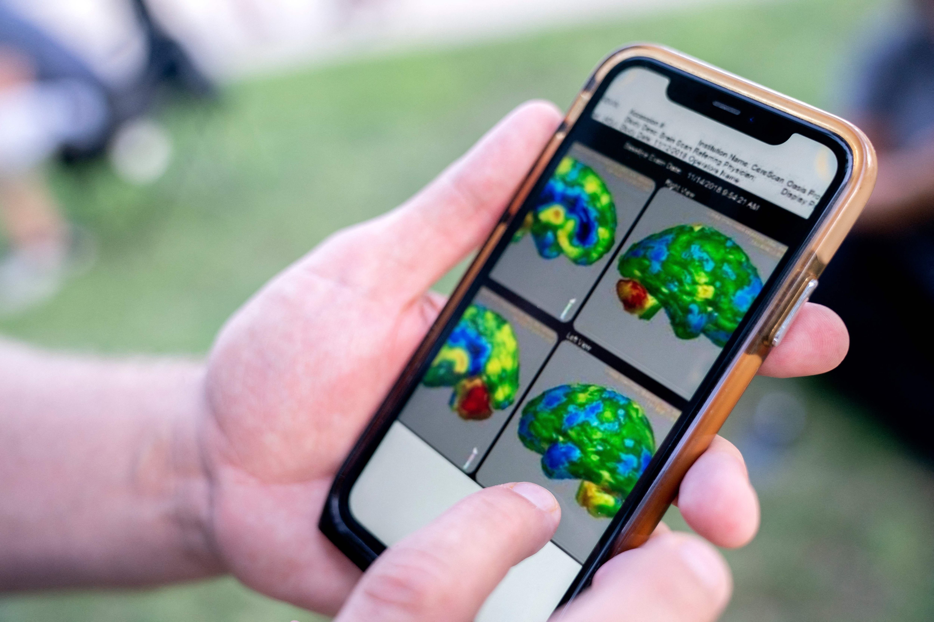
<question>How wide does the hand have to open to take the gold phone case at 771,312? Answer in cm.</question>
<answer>7.9 centimeters</answer>
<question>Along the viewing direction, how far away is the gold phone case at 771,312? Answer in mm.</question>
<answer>211 millimeters</answer>
